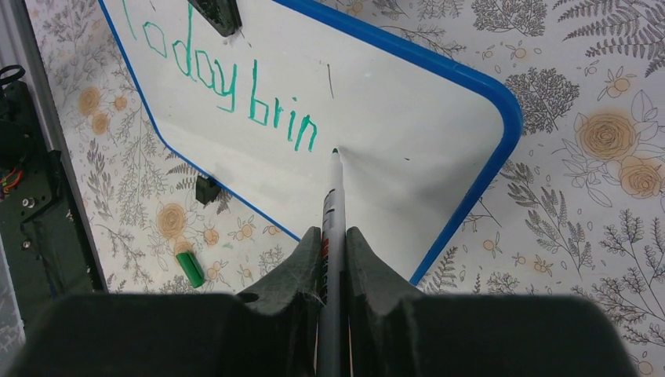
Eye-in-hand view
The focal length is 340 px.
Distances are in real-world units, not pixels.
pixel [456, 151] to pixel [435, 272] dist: 17.6 centimeters
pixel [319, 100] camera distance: 17.9 centimeters
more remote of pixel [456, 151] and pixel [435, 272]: pixel [435, 272]
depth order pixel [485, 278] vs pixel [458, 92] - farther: pixel [485, 278]
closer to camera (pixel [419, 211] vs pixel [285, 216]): pixel [419, 211]
